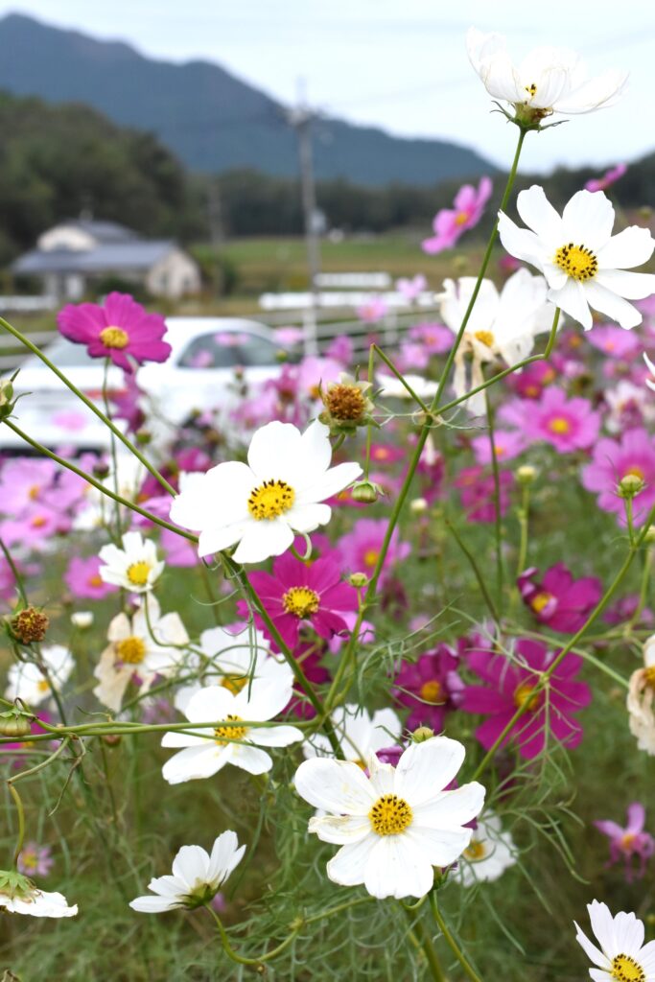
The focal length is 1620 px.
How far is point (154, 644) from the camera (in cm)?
71.5
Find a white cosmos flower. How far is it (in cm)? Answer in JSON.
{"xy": [263, 493], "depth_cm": 67.6}
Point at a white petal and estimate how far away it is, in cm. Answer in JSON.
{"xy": [335, 786], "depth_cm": 67.2}
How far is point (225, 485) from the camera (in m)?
0.68
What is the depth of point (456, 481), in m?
0.80
